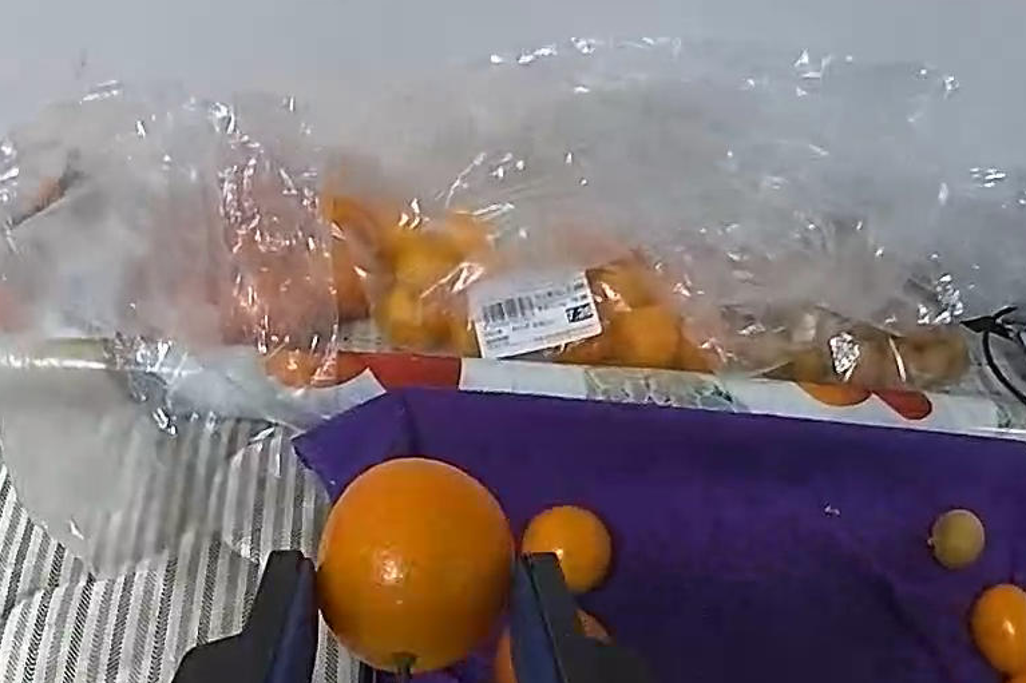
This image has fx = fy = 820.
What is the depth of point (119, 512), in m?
0.310
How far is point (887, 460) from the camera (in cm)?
32.8
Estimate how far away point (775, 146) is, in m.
0.362
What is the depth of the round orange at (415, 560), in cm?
12.3
